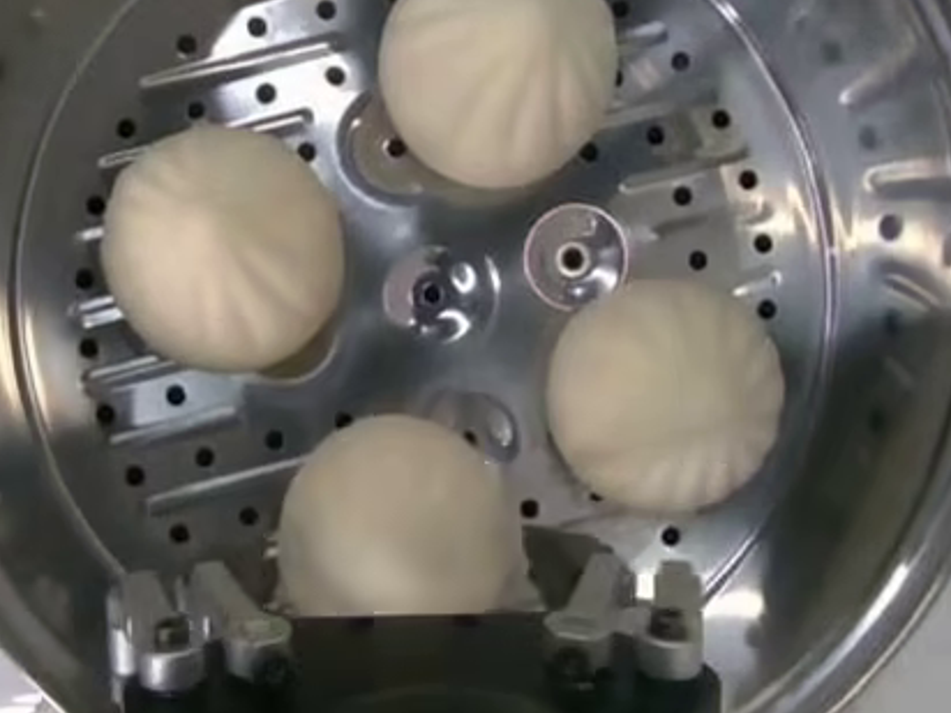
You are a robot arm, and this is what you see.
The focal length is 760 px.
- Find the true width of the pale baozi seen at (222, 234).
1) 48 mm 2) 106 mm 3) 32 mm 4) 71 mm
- 4) 71 mm
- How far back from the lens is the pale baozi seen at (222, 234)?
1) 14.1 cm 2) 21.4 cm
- 2) 21.4 cm
